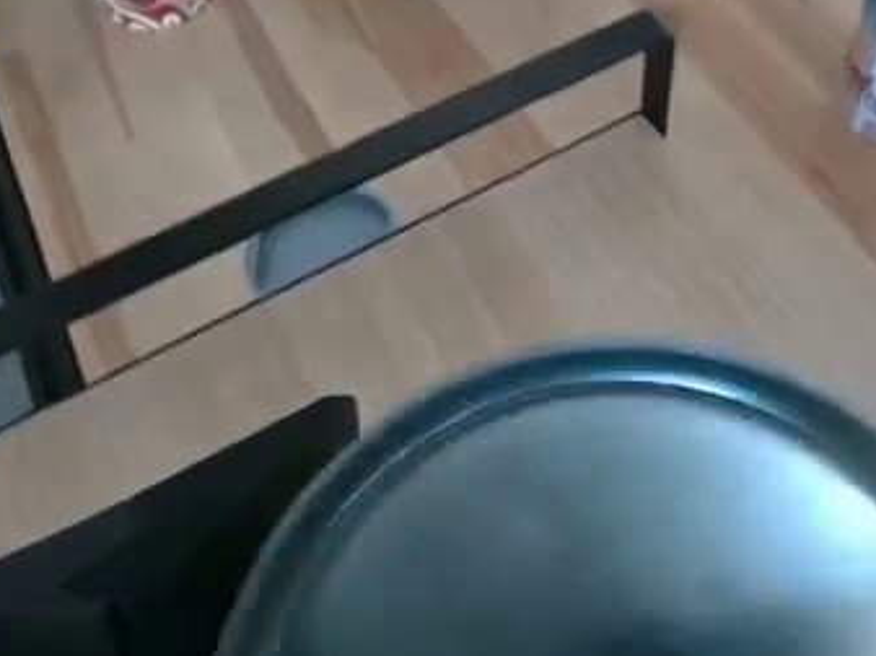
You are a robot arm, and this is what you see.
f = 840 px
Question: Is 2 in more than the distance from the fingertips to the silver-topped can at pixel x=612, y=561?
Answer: yes

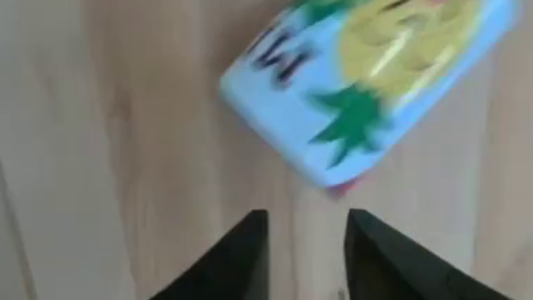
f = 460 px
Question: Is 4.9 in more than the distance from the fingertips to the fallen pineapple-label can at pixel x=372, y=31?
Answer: yes

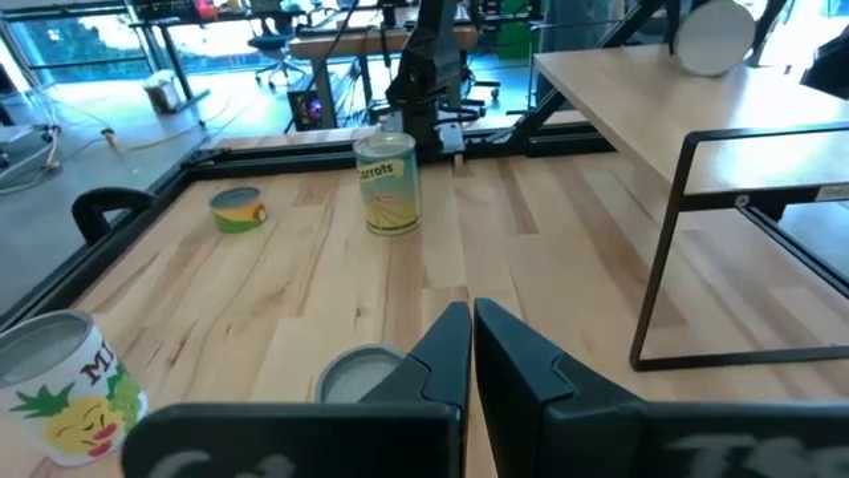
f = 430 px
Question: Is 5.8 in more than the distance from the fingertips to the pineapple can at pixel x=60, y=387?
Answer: no

